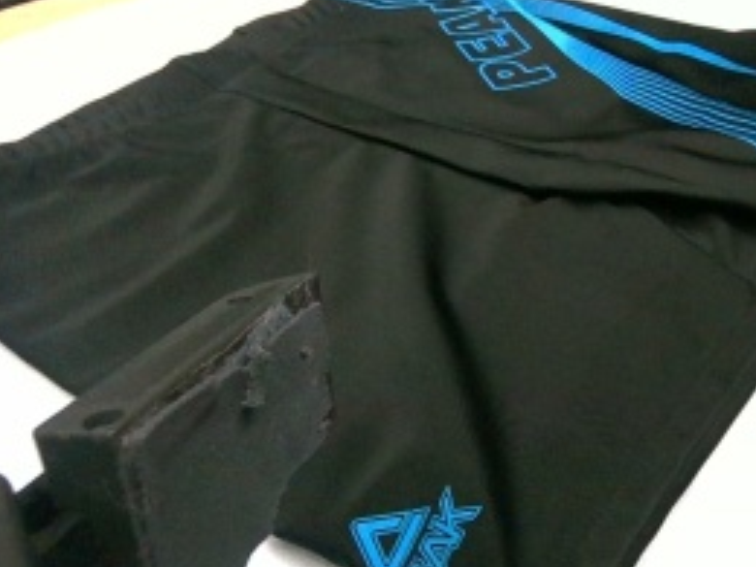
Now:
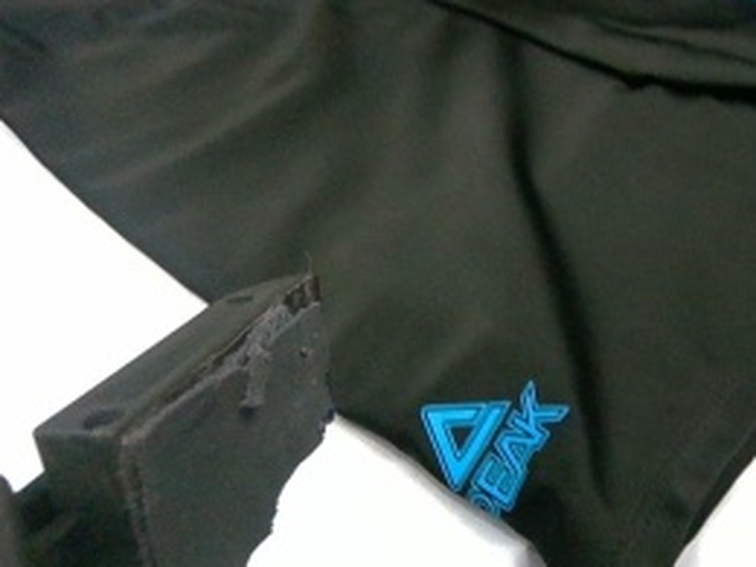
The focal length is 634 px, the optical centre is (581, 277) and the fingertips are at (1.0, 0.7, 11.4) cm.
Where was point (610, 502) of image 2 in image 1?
out of view
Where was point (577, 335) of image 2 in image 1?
[489, 438]
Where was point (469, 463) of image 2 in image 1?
out of view
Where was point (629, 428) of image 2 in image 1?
[538, 519]
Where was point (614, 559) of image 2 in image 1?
out of view
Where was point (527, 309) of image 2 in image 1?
[443, 418]
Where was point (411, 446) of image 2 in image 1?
[342, 558]
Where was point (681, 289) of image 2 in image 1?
[584, 383]
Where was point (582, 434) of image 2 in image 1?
[496, 529]
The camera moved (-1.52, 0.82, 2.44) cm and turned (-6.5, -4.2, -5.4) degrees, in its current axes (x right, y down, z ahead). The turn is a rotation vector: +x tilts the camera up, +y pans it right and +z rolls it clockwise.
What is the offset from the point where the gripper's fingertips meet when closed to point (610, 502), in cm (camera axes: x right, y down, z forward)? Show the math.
Match in image 1: out of view, so can't triangulate
Estimated depth ≈ 13.6 cm
Right of the camera = (x − centre x) × depth ÷ focal length = (610 − 581) × 13.6 ÷ 634 = 0.6 cm
Down from the camera = (y − centre y) × depth ÷ focal length = (502 − 277) × 13.6 ÷ 634 = 4.8 cm
Offset = (right, down, depth) − fingertips = (0.6, 4.8, 13.6) − (1.0, 0.7, 11.4) = (-0.4, 4.1, 2.2) cm
Between the fingers? no
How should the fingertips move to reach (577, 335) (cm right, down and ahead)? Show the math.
Match in image 1: (489, 438)
Lens distortion: small
Corrected for the turn = (489, 438) rotated by (6.5, 4.2, 5.4) degrees = (527, 355)
Disparity in x = 527 − 577 = -50 px
Pixels from centre = 527 − 581 = -54 px
Depth = (focal length × move right − pixels from centre × move ahead) ÷ disparity = (634 × (-1.52) − (-54) × 2.44) ÷ (-50) = (-963.68 − (-131.76)) ÷ (-50) = -831.92 ÷ (-50) = 16.6 cm
Right of the camera = (x − centre x) × depth ÷ focal length = (577 − 581) × 16.6 ÷ 634 = -0.1 cm
Down from the camera = (y − centre y) × depth ÷ focal length = (335 − 277) × 16.6 ÷ 634 = 1.5 cm
Offset = (right, down, depth) − fingertips = (-0.1, 1.5, 16.6) − (1.0, 0.7, 11.4) = (-1.1, 0.8, 5.2) cm
Between the fingers? no
